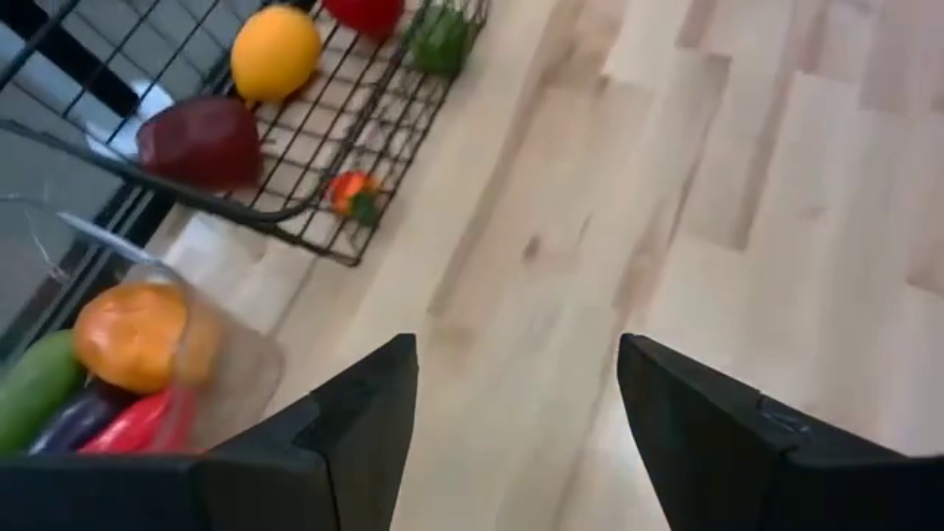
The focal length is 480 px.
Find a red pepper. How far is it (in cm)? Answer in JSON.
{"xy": [133, 421], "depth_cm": 26.0}
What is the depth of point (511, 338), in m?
0.30
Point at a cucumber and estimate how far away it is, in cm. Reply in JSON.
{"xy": [30, 385], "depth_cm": 28.3}
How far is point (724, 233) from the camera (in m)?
0.31
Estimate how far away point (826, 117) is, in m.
0.33
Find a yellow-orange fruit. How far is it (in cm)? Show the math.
Pixel: (276, 47)
Endpoints: (230, 55), (319, 55)
Size in the image = 319 - 230 = 89 px
Actual size: about 6.4 cm
Distance = focal length * actual size / size in the image = 480 * 6.4 / 89 = 34.5 cm
